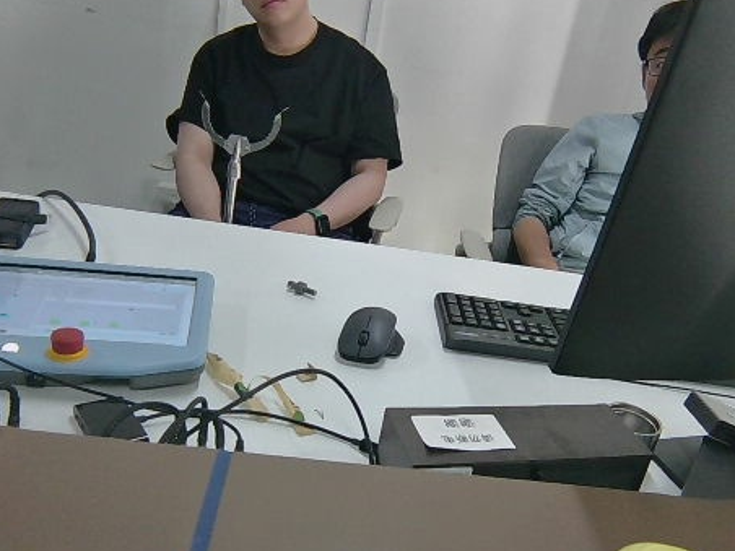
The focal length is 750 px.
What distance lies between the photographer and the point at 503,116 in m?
2.359

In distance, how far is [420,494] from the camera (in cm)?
49.2

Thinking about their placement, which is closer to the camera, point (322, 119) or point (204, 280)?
point (204, 280)

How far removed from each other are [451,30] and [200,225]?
4.531 feet

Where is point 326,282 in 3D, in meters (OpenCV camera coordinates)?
(-0.056, 0.009, 1.023)

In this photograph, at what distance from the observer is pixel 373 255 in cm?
113.6

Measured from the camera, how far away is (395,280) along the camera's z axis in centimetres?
106.7

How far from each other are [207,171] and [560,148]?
79.4 centimetres

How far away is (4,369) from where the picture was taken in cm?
68.1

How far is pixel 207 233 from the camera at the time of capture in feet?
3.635

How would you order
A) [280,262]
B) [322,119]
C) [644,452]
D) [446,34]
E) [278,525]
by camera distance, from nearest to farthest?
[278,525], [644,452], [280,262], [322,119], [446,34]

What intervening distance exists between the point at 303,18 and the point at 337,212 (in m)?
0.440

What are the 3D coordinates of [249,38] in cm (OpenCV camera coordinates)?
(-26.7, -54.0, 175.7)

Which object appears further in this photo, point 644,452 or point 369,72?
point 369,72

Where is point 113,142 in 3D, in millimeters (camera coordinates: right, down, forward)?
(-775, -405, 2356)

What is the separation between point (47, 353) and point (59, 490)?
0.284 metres

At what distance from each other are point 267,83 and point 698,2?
135.7 cm

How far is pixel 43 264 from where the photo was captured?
0.868m

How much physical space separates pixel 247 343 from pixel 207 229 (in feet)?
1.083

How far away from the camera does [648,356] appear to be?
616 millimetres

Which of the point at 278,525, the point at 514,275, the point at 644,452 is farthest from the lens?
the point at 514,275

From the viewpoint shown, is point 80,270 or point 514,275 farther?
point 514,275

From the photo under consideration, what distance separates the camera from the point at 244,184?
1.715m
